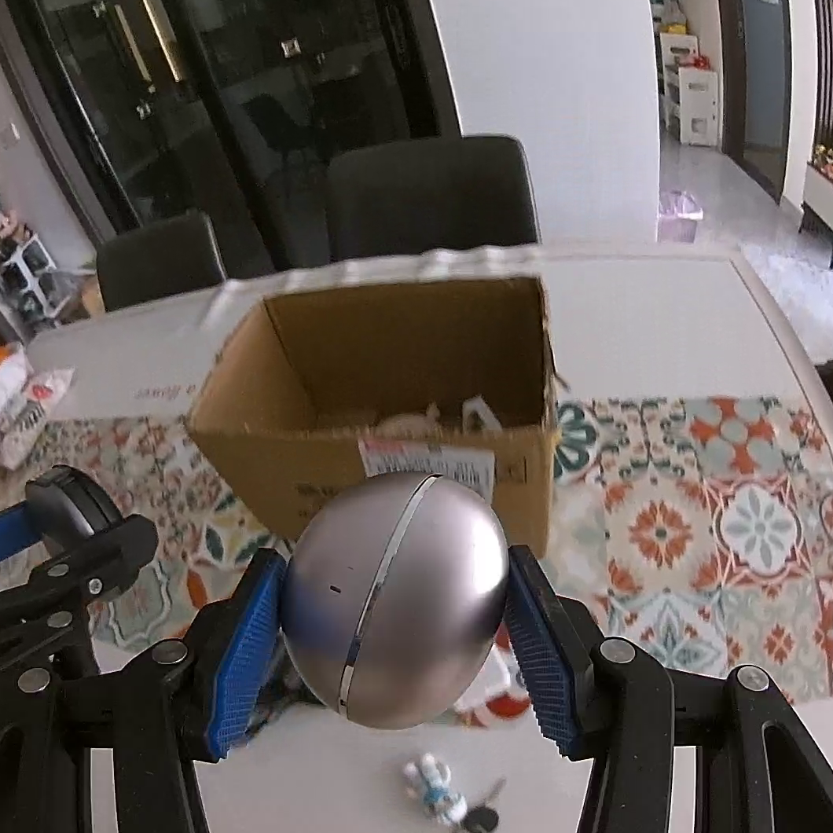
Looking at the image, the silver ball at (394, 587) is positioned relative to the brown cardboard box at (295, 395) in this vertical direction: down.
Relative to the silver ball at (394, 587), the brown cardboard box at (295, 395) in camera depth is farther.
